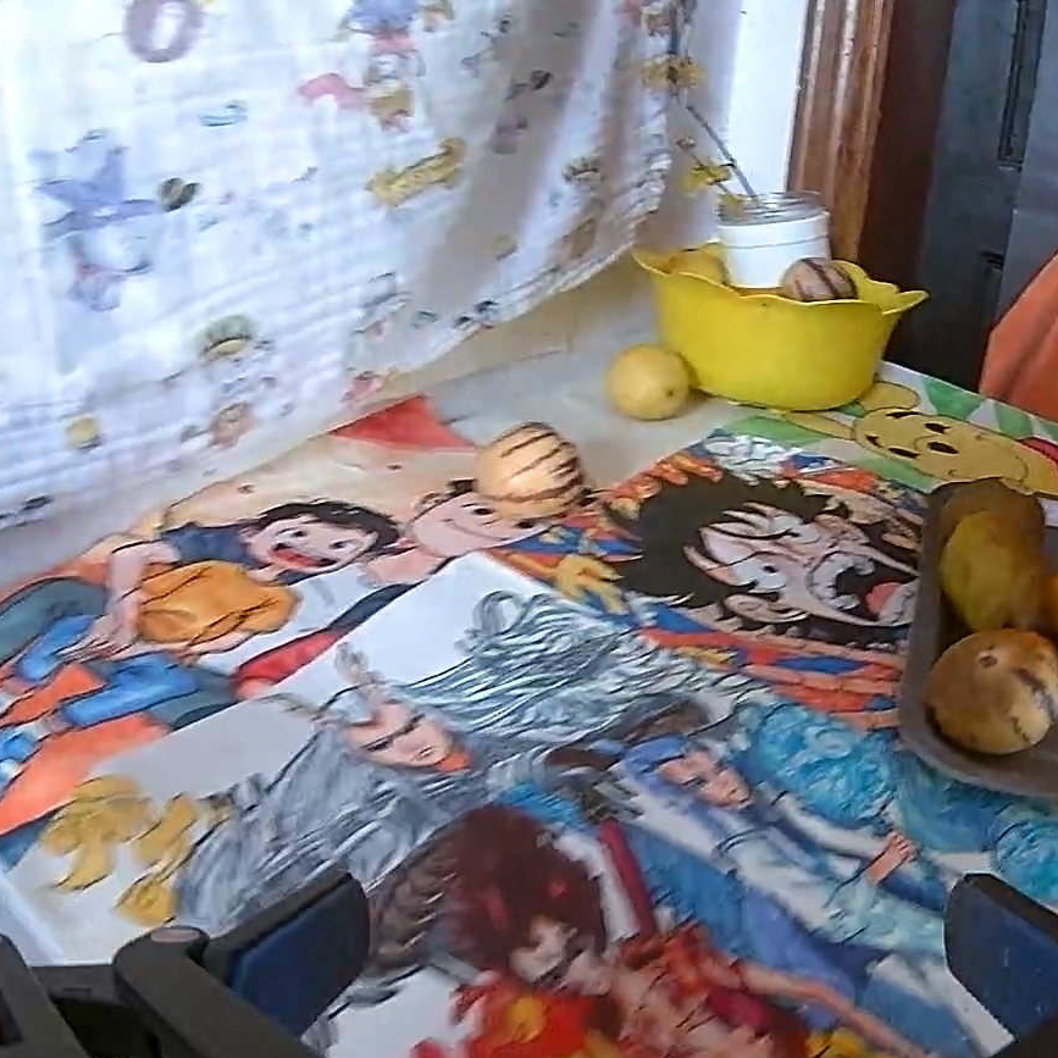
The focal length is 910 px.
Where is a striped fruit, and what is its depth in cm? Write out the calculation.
Location: (524, 472)
Edges: (489, 501), (575, 448)
Apparent size = √((575 - 489)² + (501 - 448)²) = 101 px
True size ≈ 4.9 cm
Distance from the camera = focal length × true size / apparent size = 910 × 4.9 / 101 = 44.1 cm
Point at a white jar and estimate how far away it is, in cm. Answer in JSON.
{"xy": [760, 230], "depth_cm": 57.6}
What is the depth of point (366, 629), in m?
0.350
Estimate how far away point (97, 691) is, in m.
0.295
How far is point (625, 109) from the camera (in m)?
0.555
